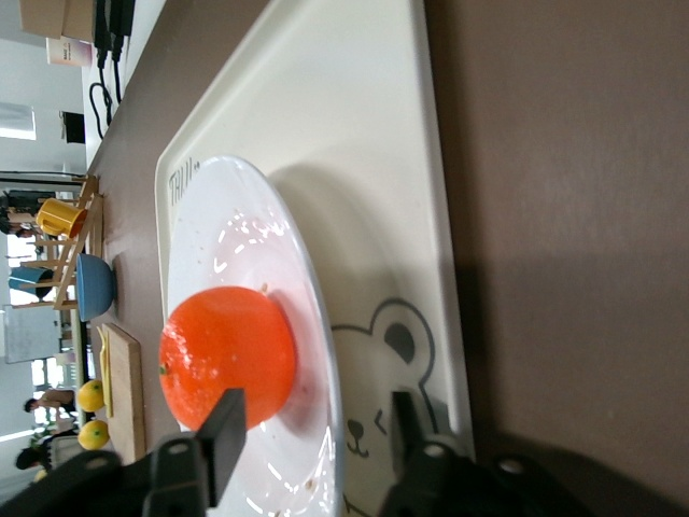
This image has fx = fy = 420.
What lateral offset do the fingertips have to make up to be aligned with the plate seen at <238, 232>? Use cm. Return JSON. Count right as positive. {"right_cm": -5}
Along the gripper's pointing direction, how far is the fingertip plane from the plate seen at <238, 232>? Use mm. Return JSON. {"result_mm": 89}
